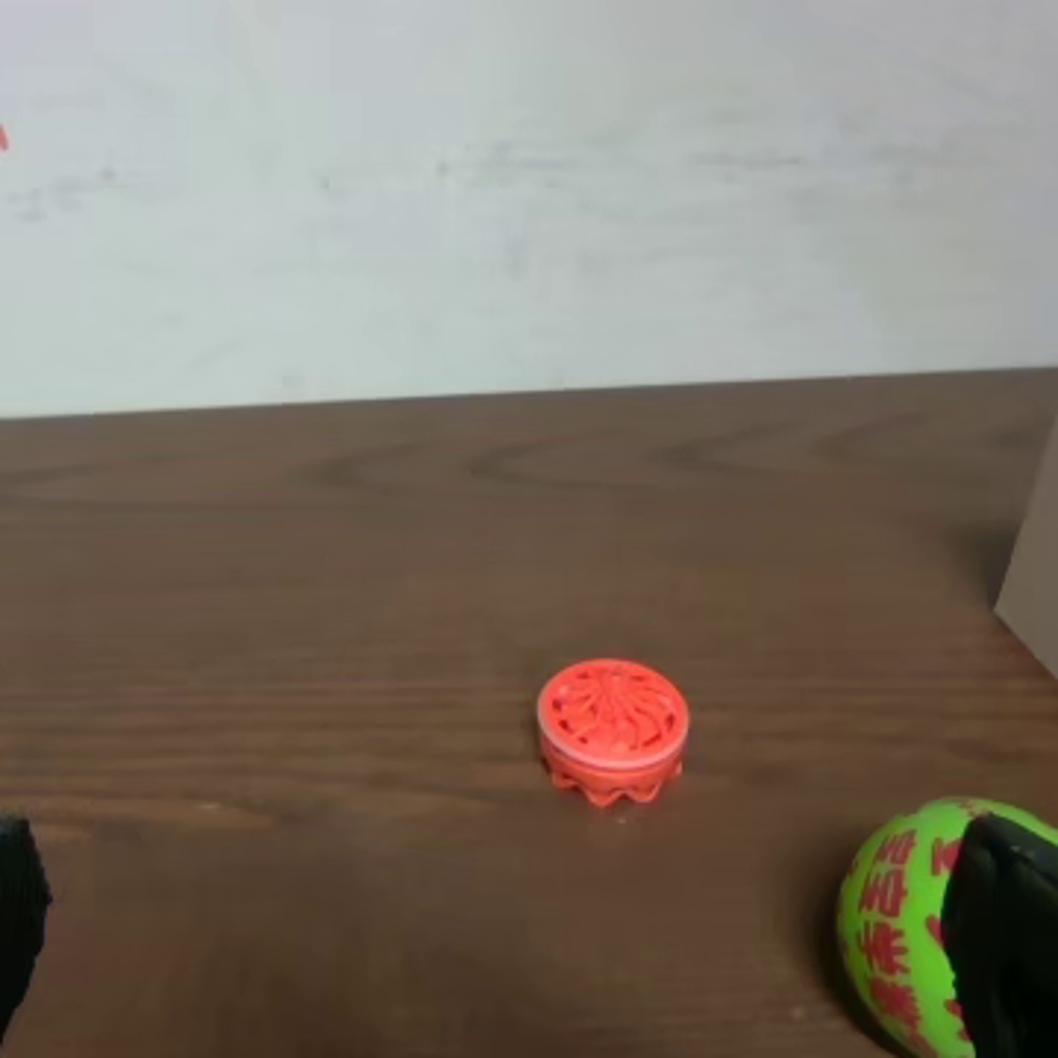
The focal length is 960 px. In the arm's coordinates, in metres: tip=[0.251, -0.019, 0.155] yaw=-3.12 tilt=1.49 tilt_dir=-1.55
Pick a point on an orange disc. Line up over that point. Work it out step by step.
Orange disc: at (609, 706)
Going straight down, the gripper lands: below the image
Error right in the image: about 0.044 m
Error up in the image: about 0.190 m
Image right, in the arm's axes = (cos(yaw), sin(yaw)) = (cos(-3.12), sin(-3.12)) = (-1.000, -0.022)
Image up, in the arm's axes = (-sin(yaw), cos(yaw)) = (0.022, -1.000)
Move = error right * image right + error up * image up = 0.044 * (-1.000, -0.022) + 0.190 * (0.022, -1.000) = (-0.040, -0.191) m
Goal = tip + move = (0.251, -0.019) + (-0.040, -0.191) = (0.211, -0.210) m
Length of the move = sqrt((-0.040)^2 + (-0.191)^2) = 0.195 m
Already lined up (within 0.02 m)? 0.195 >= 0.02, so no
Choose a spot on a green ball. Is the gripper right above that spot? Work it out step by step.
Green ball: at (897, 877)
Going straight down, the gripper lands: below the image
Error right in the image: about 0.102 m
Error up in the image: about 0.092 m
Image right, in the arm's axes = (cos(yaw), sin(yaw)) = (cos(-3.12), sin(-3.12)) = (-1.000, -0.022)
Image up, in the arm's axes = (-sin(yaw), cos(yaw)) = (0.022, -1.000)
Move = error right * image right + error up * image up = 0.102 * (-1.000, -0.022) + 0.092 * (0.022, -1.000) = (-0.100, -0.094) m
Goal = tip + move = (0.251, -0.019) + (-0.100, -0.094) = (0.151, -0.113) m
Length of the move = sqrt((-0.100)^2 + (-0.094)^2) = 0.137 m
Lined up (within 0.02 m)? 0.137 >= 0.02, so no
